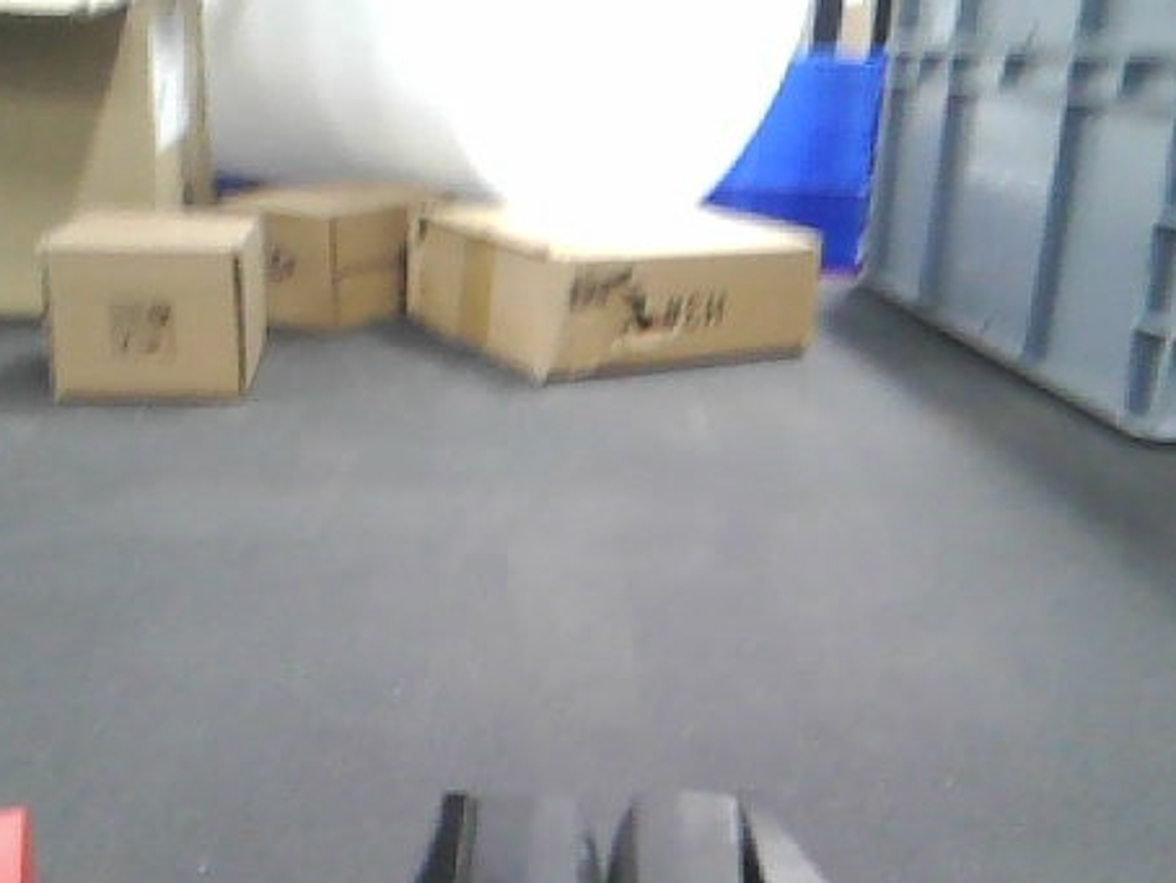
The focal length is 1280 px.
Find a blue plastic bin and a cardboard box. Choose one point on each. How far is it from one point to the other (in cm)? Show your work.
Blue plastic bin: at (801, 172), depth ≈ 160.5 cm
Cardboard box: at (690, 288), depth ≈ 95.8 cm
Gap across the image ≈ 32.8 cm
Depth gap = 160.5 - 95.8 = 64.7 cm
Straight-line distance = √(gap across the image² + depth gap²) = √(32.8² + 64.7²) = 72.5 cm
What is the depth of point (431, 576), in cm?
58.9
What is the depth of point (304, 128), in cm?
117.1
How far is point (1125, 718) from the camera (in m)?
0.488
